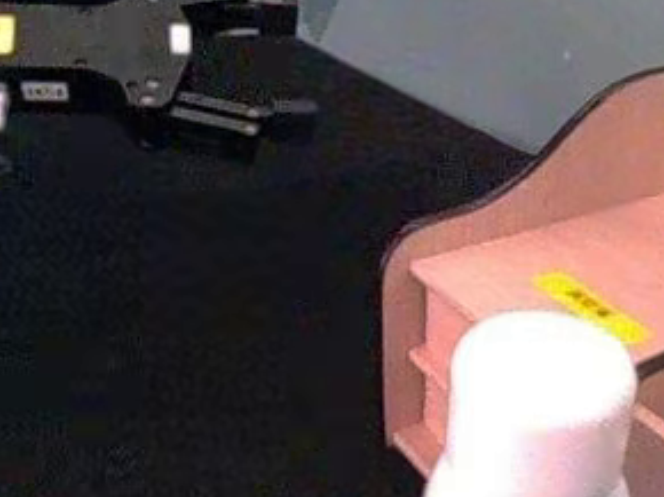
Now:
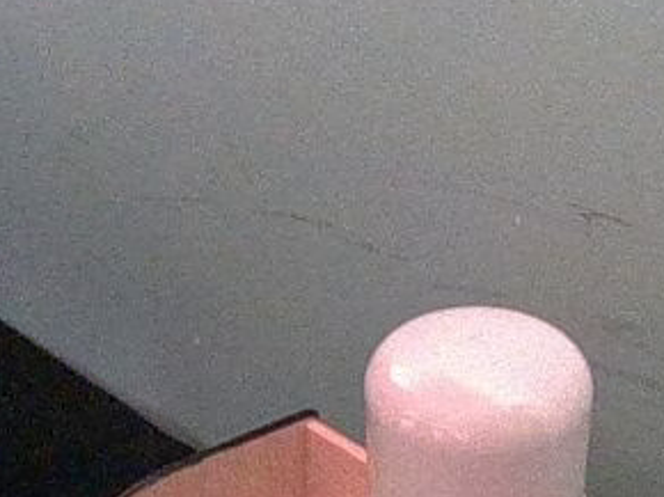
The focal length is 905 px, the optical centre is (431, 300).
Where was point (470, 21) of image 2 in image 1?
out of view
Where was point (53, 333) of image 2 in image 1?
[395, 68]
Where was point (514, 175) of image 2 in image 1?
out of view
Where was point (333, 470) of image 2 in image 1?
out of view
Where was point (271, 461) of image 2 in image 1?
out of view
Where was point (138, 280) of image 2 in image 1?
[505, 0]
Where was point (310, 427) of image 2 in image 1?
out of view
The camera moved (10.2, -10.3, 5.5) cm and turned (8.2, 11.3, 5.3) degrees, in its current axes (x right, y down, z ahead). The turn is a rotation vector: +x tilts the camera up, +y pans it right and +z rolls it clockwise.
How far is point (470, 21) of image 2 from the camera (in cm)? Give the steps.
Same point in image 1: out of view, so can't triangulate
Depth by eye ≈ 35.3 cm
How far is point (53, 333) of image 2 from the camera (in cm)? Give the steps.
Same point in image 1: (395, 68)
Lens distortion: small
Without the rotation = (395, 68) rotated by (-8.2, -11.3, -5.3) degrees = (200, 210)
Shift in x = 200 − 53 = 147 px
Pixels from centre = 200 − 431 = -231 px
Depth = (focal length × move right − pixels from centre × move ahead) ÷ shift = (905 × 10.2 − (-231) × 5.5) ÷ 147 = (9231 − (-1270.5)) ÷ 147 = 10501.5 ÷ 147 = 71.4 cm
